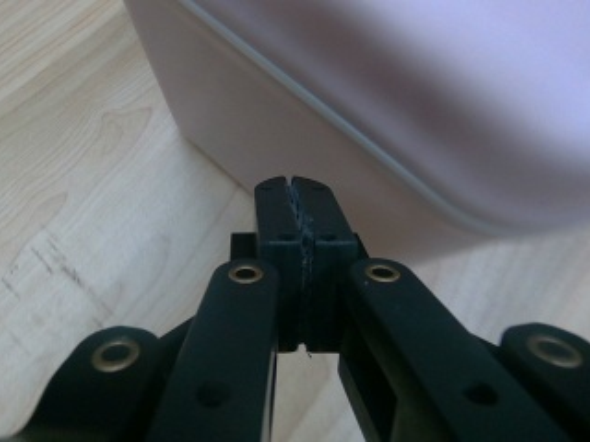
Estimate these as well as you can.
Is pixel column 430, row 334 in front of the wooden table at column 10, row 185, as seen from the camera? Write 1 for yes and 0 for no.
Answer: 1
